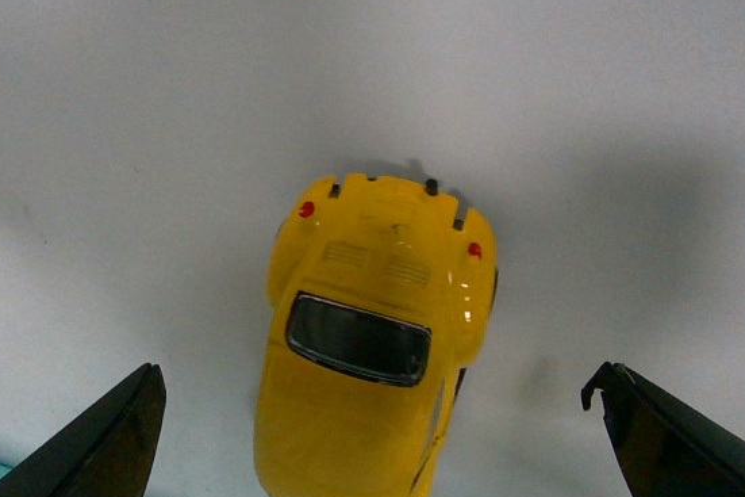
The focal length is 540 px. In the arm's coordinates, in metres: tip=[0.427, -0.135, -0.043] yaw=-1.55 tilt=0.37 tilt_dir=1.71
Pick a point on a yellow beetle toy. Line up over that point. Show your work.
Yellow beetle toy: pixel (368, 383)
Where the gripper would land: (371, 367)
Error right in the image ~ 0.001 m
Error up in the image ~ 0.002 m
Image right, in the arm's axes = (cos(yaw), sin(yaw)) = (cos(-1.55), sin(-1.55)) = (0.021, -1.000)
Image up, in the arm's axes = (-sin(yaw), cos(yaw)) = (1.000, 0.021)
Move = error right * image right + error up * image up = 0.001 * (0.021, -1.000) + 0.002 * (1.000, 0.021) = (0.002, -0.001) m
Target = tip + move = (0.427, -0.135) + (0.002, -0.001) = (0.429, -0.136) m
Distance to move = sqrt(0.002**2 + (-0.001)**2) = 0.002 m
Already lined up (within 0.02 m)? 0.002 < 0.02, so yes
